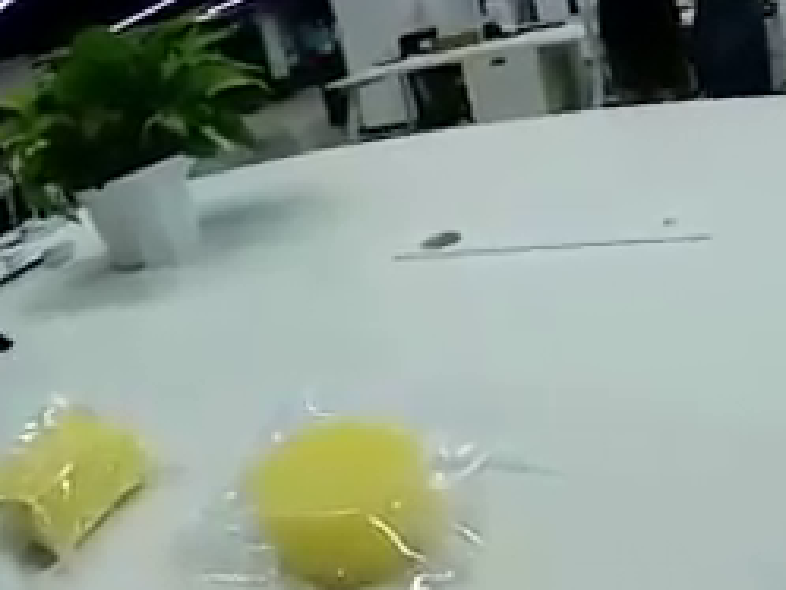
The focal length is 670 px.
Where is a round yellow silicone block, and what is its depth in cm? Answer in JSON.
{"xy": [351, 506], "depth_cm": 26.0}
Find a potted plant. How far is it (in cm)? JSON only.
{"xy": [105, 134], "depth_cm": 74.1}
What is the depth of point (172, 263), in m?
0.819
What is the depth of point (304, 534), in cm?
26.4
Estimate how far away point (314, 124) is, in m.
5.221
